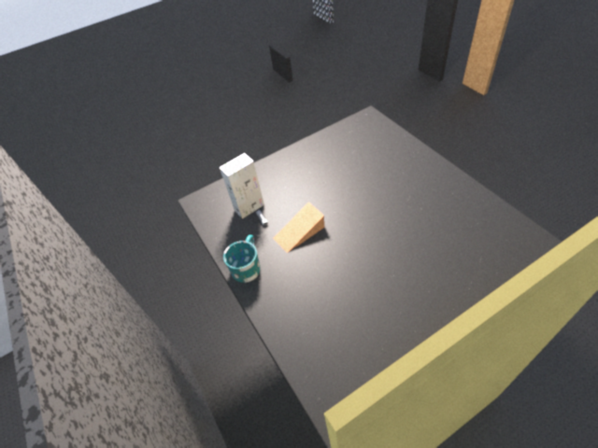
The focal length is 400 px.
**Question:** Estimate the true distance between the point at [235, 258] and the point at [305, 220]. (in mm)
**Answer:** 205 mm

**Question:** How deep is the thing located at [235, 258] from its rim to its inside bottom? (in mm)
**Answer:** 60 mm

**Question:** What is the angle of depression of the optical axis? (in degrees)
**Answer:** 50 degrees

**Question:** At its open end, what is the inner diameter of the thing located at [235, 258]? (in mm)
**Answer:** 76 mm

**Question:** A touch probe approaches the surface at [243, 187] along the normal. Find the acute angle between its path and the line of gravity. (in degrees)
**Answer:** 90 degrees

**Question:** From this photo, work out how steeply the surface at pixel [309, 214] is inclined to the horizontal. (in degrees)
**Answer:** 21 degrees

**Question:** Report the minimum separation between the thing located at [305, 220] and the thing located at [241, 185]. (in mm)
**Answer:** 115 mm

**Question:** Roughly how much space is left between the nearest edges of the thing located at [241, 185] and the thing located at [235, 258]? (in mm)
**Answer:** 105 mm

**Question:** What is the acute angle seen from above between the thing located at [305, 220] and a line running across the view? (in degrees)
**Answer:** 38 degrees

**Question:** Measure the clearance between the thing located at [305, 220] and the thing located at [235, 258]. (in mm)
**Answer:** 58 mm

